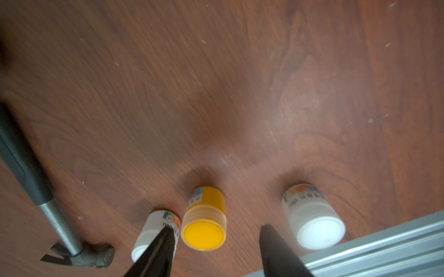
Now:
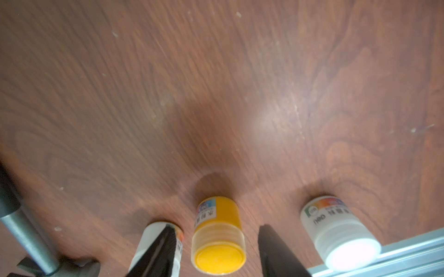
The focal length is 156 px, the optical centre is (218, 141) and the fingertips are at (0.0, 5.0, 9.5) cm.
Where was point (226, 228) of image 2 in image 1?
[209, 209]
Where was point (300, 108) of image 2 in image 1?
[263, 108]
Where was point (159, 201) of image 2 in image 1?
[158, 191]
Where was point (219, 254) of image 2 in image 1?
[203, 230]
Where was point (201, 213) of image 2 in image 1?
[191, 199]
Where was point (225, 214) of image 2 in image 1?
[209, 199]
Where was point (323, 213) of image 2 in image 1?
[295, 198]
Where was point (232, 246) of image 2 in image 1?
[213, 224]
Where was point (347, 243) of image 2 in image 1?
[313, 220]
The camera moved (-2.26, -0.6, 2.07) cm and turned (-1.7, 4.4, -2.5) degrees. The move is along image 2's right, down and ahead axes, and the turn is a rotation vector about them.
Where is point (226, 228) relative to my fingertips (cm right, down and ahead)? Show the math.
In image 1: (209, 209)
Lens distortion: small
Corrected for the turn = (209, 209) rotated by (1.7, -4.4, 2.5) degrees = (194, 203)
Shift in x = 194 - 226 = -32 px
Pixels from centre = 194 - 218 = -24 px
Depth = (focal length · move right - pixels from centre · move ahead) / shift = (156 · (-2.26) - (-24) · 2.07) / (-32) = (-352.56 - (-49.68)) / (-32) = -302.88 / (-32) = 9.5 cm
Right of the camera ≈ 0.5 cm
Down from the camera ≈ 4.9 cm
From the fingertips = (right, down, depth) - fingertips = (0.5, 4.9, 9.5) - (0.0, 5.0, 9.5) = (0.5, -0.1, 0.0) cm
Would closing now pinch that exact spot? yes
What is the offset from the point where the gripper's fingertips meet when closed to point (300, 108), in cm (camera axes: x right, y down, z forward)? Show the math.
In image 1: (263, 108)
Lens distortion: small
Corrected for the turn = (263, 108) rotated by (1.7, -4.4, 2.5) degrees = (252, 106)
Shift in x = 252 - 300 = -48 px
Pixels from centre = 252 - 218 = 34 px
Depth = (focal length · move right - pixels from centre · move ahead) / shift = (156 · (-2.26) - 34 · 2.07) / (-48) = (-352.56 - 70.38) / (-48) = -422.94 / (-48) = 8.8 cm
Right of the camera = (x - centre x) · depth / focal length = (300 - 218) · 8.8 / 156 = 4.6 cm
Down from the camera = (y - centre y) · depth / focal length = (108 - 141) · 8.8 / 156 = -1.9 cm
From the fingertips = (right, down, depth) - fingertips = (4.6, -1.9, 8.8) - (0.0, 5.0, 9.5) = (4.6, -6.9, -0.7) cm
Would closing now pinch that exact spot? no
